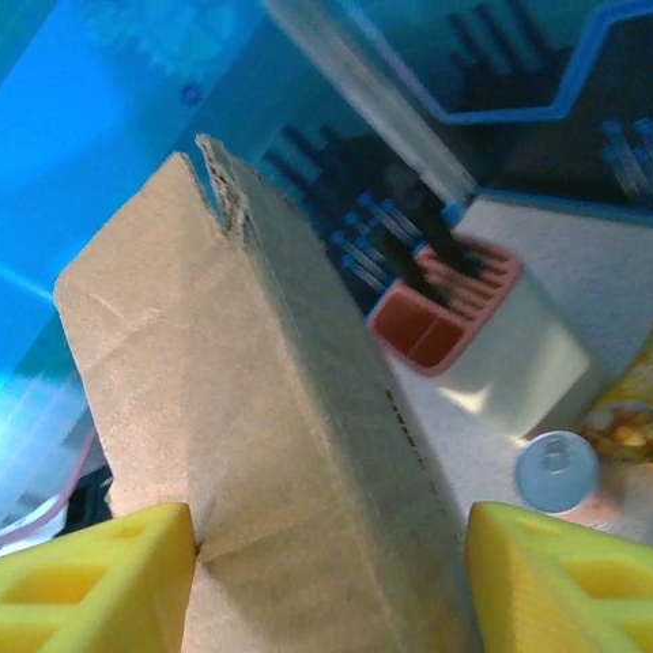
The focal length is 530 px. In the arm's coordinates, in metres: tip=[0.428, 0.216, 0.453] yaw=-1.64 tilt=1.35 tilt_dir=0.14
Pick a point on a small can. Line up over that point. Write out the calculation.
Small can: at (562, 483)
Where the gripper would land: (329, 529)
Offset right in the picture ≈ -0.068 m, after correcting for the viewing angle (in raw pixels, the point is right of the landing spot)
Offset up in the picture ≈ 0.197 m
Picture right, in the arm's axes = (cos(yaw), sin(yaw)) = (cos(-1.64), sin(-1.64)) = (-0.069, -0.998)
Picture up, in the arm's axes = (-sin(yaw), cos(yaw)) = (0.998, -0.069)
Move = offset right * picture right + offset up * picture up = -0.068 * (-0.069, -0.998) + 0.197 * (0.998, -0.069) = (0.201, 0.054) m
Target = tip + move = (0.428, 0.216) + (0.201, 0.054) = (0.629, 0.270) m
Distance to move = sqrt(0.201^2 + 0.054^2) = 0.208 m
Already lined up (within 0.02 m)? 0.208 >= 0.02, so no
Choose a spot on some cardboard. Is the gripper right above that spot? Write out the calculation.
Cardboard: at (248, 402)
Where the gripper would land: (329, 529)
Offset right in the picture ≈ -0.002 m
Offset up in the picture ≈ 0.019 m
Picture right, in the arm's axes = (cos(yaw), sin(yaw)) = (cos(-1.64), sin(-1.64)) = (-0.069, -0.998)
Picture up, in the arm's axes = (-sin(yaw), cos(yaw)) = (0.998, -0.069)
Move = offset right * picture right + offset up * picture up = -0.002 * (-0.069, -0.998) + 0.019 * (0.998, -0.069) = (0.019, 0.001) m
Target = tip + move = (0.428, 0.216) + (0.019, 0.001) = (0.447, 0.217) m
Distance to move = sqrt(0.019^2 + 0.001^2) = 0.019 m
Lined up (within 0.02 m)? 0.019 < 0.02, so yes
